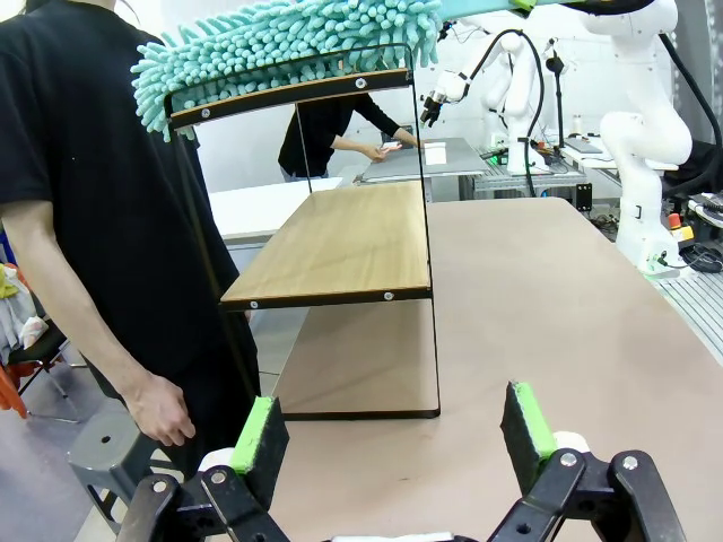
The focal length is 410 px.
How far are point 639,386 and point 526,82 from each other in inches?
69.64

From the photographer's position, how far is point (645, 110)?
0.713 metres

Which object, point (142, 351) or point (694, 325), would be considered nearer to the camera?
point (142, 351)

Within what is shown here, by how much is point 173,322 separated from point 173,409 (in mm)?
128

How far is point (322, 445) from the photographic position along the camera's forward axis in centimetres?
40.3

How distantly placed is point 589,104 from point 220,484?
3847mm

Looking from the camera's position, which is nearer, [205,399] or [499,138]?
[205,399]

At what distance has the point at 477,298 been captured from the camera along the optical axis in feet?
2.067

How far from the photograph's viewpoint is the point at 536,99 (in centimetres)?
179.4

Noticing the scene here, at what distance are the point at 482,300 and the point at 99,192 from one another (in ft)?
1.884

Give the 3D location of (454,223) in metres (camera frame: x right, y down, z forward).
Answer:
(0.217, -0.129, 0.946)

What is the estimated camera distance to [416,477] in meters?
0.352

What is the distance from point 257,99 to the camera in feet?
0.949

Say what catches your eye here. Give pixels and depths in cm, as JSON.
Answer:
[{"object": "black shirt", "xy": [103, 203], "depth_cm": 45.0}]

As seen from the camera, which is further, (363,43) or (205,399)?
(205,399)

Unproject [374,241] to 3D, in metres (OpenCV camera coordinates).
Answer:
(0.013, -0.041, 0.460)

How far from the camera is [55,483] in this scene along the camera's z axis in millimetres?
1237

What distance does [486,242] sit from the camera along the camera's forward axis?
823mm
